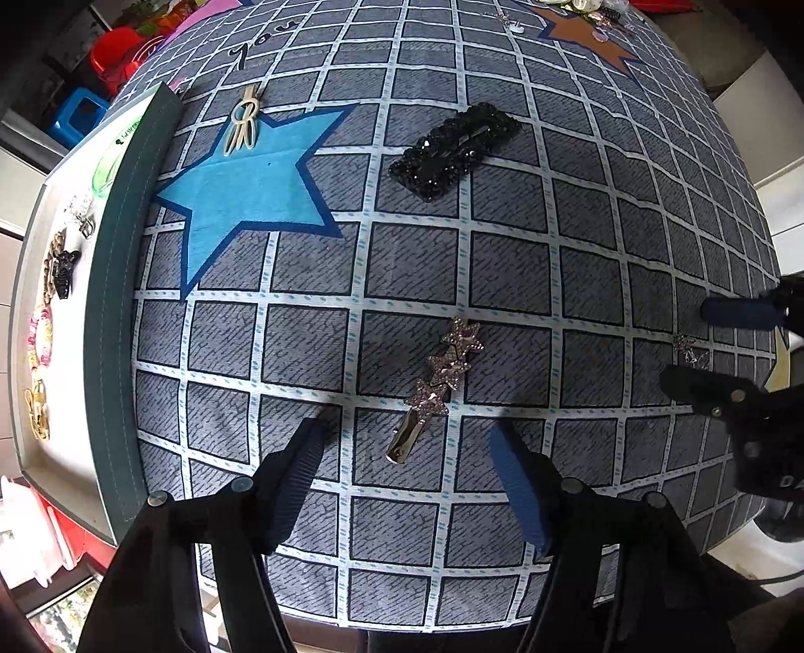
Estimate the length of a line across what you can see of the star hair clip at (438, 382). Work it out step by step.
True size ≈ 6.3 cm
Opposite edges: (395, 463), (470, 325)
Apparent size = √((470 - 395)² + (463 - 325)²) = 157 px
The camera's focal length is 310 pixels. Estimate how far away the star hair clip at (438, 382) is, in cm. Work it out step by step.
Depth = focal length · true size / apparent size = 310 · 6.3 / 157 = 12.4 cm
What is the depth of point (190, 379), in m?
0.122
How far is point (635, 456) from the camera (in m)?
0.118
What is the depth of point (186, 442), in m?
0.119
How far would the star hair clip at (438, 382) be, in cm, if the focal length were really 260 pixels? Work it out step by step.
Depth = focal length · true size / apparent size = 260 · 6.3 / 157 = 10.4 cm
